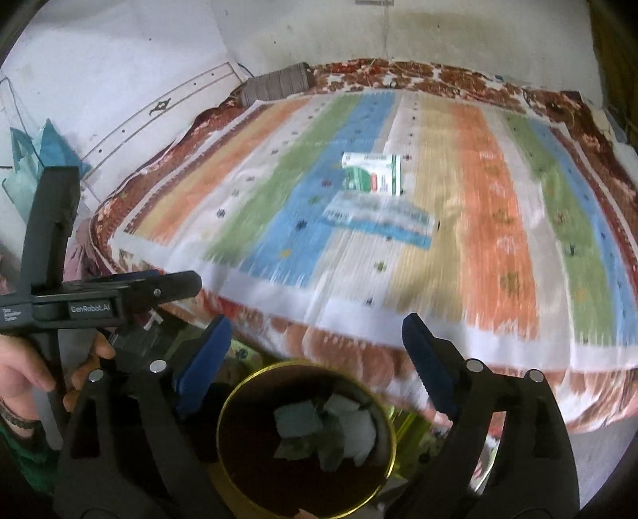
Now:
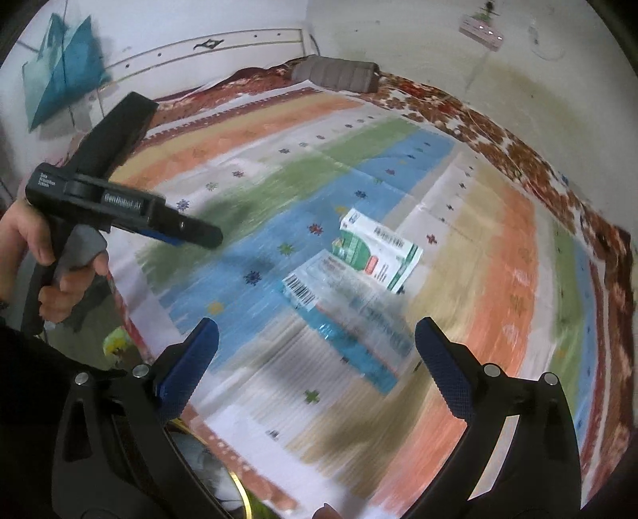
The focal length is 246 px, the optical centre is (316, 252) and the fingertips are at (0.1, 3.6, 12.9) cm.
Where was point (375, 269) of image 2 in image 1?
[378, 184]
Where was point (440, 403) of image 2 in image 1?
[470, 244]
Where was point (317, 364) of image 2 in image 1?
[372, 248]
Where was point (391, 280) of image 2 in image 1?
[391, 186]
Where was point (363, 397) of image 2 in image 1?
[414, 255]
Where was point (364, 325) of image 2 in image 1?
[389, 216]
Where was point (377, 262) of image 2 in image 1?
[376, 178]
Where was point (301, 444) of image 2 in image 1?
[391, 299]
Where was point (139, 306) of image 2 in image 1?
[223, 284]
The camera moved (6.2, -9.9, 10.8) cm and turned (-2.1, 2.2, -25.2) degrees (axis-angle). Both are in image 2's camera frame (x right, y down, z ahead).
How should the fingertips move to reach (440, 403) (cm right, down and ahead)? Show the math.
In image 1: (470, 244)
Lens distortion: too large to triangulate
Estimated depth ≈ 20.8 cm
Right of the camera ≈ 13.7 cm
Down from the camera ≈ 16.7 cm
Offset = (right, down, depth) − fingertips = (13.7, 16.7, 20.8) − (0.1, 3.6, 12.9) = (13.6, 13.1, 7.9) cm
Between the fingers? no
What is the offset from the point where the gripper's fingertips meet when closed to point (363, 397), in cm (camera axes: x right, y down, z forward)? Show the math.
In image 1: (414, 255)
Lens distortion: too large to triangulate
Estimated depth ≈ 21.1 cm
Right of the camera ≈ 4.7 cm
Down from the camera ≈ 14.4 cm
Offset = (right, down, depth) − fingertips = (4.7, 14.4, 21.1) − (0.1, 3.6, 12.9) = (4.6, 10.8, 8.2) cm
Between the fingers? no
